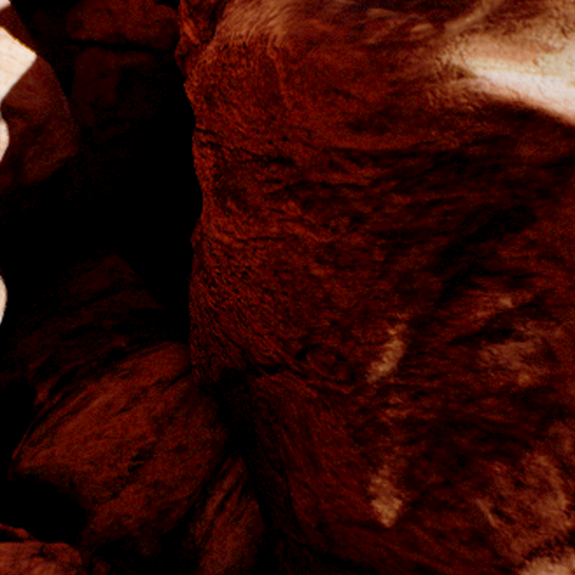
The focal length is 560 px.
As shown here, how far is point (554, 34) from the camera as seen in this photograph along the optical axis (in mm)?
6677

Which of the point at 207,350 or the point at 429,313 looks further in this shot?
the point at 207,350

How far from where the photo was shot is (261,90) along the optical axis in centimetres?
829

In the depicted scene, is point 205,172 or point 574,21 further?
point 205,172

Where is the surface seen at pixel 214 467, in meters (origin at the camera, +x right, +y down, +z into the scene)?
(-1.77, 4.20, 12.96)

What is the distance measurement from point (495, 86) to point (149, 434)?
1026 centimetres

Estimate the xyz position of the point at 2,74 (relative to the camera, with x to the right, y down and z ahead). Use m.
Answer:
(-5.35, -3.99, 9.97)

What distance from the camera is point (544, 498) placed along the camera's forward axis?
7171 mm

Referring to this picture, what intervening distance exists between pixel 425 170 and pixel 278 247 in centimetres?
245

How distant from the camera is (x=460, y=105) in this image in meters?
6.57

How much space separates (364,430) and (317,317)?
173cm

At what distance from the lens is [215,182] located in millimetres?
9669

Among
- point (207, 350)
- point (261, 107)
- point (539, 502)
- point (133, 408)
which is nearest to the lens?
point (539, 502)

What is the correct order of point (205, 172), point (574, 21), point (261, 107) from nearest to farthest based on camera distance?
point (574, 21) → point (261, 107) → point (205, 172)

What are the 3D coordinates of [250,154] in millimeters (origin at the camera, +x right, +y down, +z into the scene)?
(-621, -2114, 8871)

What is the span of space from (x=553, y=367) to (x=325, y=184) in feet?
11.9

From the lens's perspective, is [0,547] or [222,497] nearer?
[0,547]

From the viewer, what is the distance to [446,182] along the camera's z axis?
706cm

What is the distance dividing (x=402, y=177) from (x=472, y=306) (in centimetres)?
181

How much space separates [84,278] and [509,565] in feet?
43.6

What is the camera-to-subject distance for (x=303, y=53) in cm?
749

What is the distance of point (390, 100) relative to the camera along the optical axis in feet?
22.3

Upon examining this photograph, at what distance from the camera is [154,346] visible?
14.7 metres
